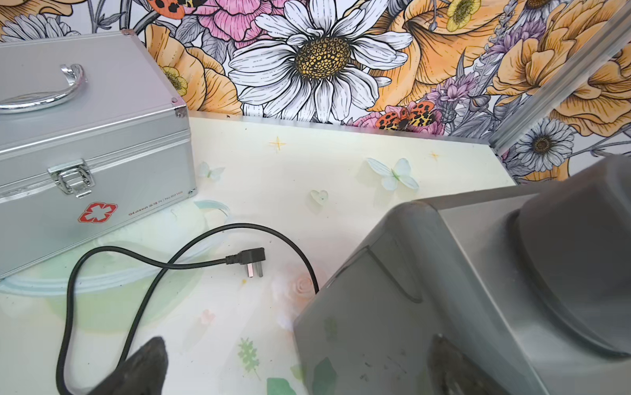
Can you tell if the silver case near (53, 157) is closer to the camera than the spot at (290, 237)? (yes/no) Yes.
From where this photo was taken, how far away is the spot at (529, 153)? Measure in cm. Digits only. 73.6
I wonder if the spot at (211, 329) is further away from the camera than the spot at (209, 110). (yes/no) No.
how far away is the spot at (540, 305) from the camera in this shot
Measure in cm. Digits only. 12.8
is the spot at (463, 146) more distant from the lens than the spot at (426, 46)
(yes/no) Yes.
